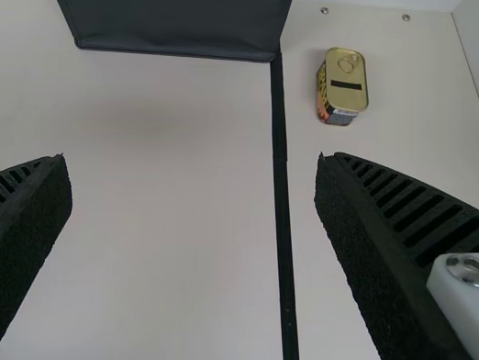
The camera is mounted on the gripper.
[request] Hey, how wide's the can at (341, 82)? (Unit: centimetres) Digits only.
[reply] 6.5
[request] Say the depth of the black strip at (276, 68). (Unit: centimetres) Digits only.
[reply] 54.0
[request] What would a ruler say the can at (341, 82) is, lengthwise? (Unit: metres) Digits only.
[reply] 0.108
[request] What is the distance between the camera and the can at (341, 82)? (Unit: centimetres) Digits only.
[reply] 48.1
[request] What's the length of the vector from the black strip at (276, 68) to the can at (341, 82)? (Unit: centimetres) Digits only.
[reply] 10.2
